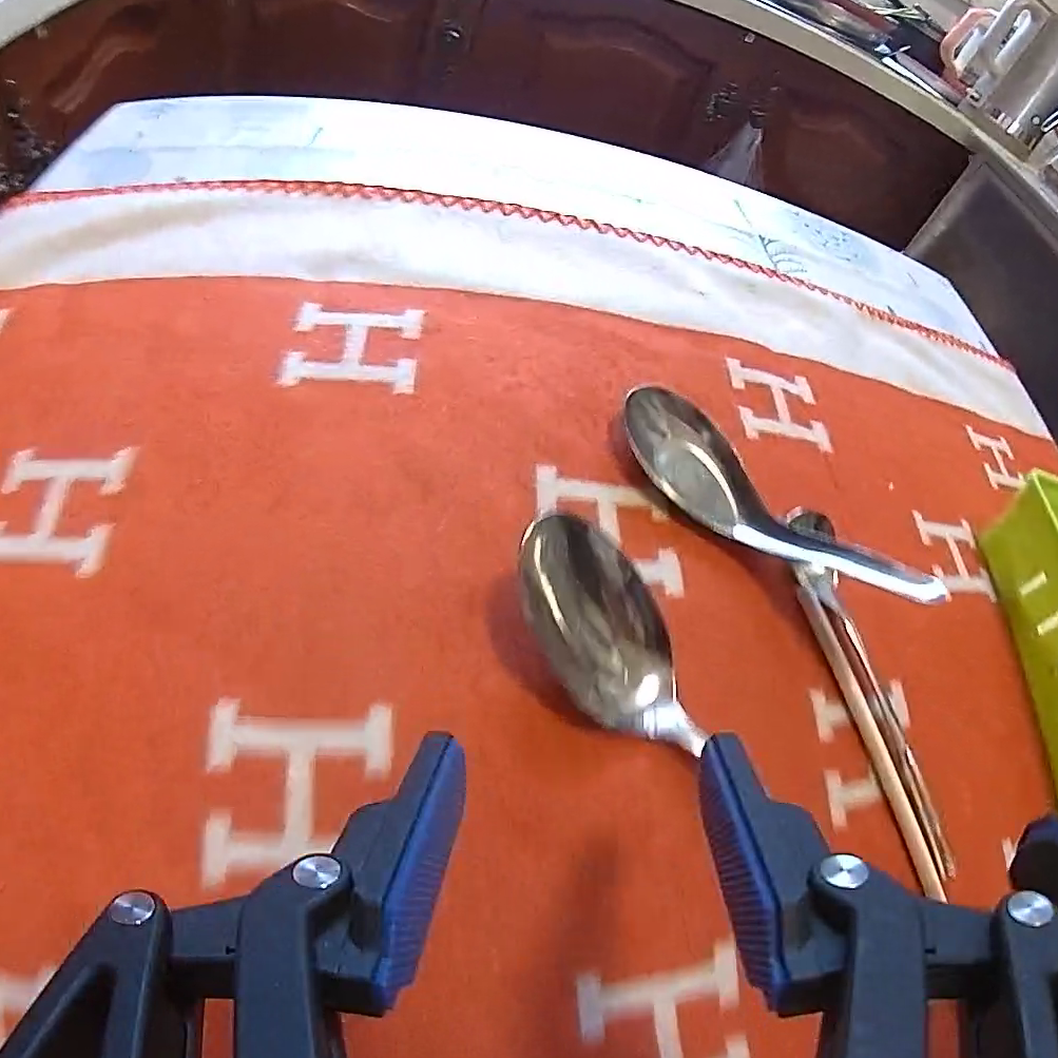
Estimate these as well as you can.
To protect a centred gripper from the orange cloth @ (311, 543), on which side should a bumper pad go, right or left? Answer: left
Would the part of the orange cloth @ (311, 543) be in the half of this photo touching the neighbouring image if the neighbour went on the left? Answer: yes
